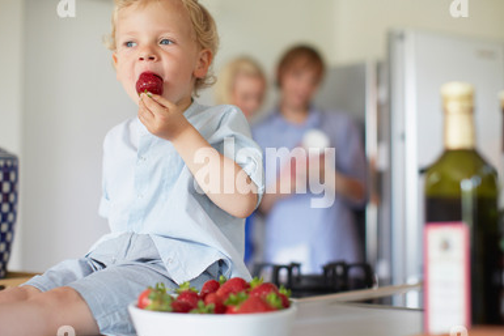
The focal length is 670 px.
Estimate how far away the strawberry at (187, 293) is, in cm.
72.0
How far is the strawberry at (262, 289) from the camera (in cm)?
72.8
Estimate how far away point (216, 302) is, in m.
0.70
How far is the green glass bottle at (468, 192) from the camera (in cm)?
55.2
